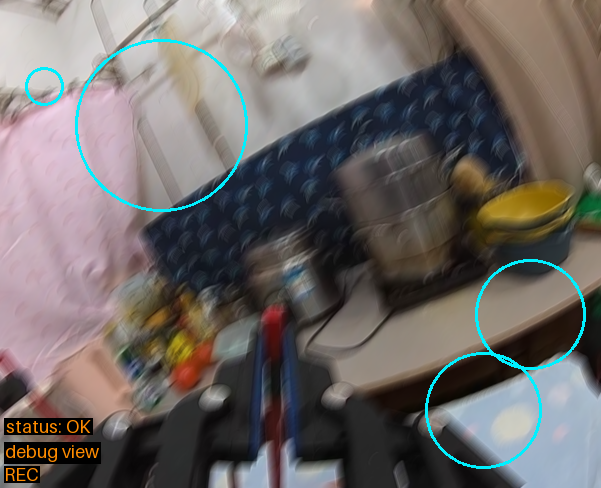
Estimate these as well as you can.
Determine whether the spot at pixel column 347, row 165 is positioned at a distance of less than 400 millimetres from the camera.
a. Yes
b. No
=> b. No
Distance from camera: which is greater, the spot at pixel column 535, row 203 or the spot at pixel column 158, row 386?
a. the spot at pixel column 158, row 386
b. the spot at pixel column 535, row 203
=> a. the spot at pixel column 158, row 386
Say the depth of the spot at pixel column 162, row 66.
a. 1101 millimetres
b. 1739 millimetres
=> a. 1101 millimetres
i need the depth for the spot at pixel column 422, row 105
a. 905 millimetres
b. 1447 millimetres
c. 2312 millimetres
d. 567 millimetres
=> a. 905 millimetres
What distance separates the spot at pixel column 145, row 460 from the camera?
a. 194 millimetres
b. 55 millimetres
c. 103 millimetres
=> b. 55 millimetres
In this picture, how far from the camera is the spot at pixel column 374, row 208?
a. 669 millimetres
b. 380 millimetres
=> a. 669 millimetres
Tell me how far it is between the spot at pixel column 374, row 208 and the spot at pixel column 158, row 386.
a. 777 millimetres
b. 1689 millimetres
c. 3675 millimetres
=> a. 777 millimetres
